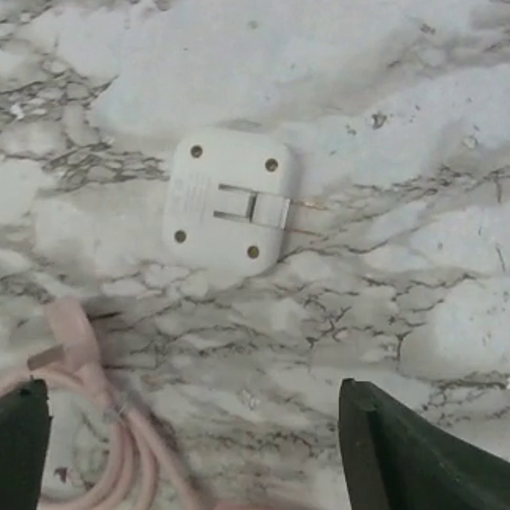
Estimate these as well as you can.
check: width of the white plug near [234, 178] < 26 mm? Answer yes or no.
No
I want to know how far the white plug near [234, 178] is from the camera.
286 mm
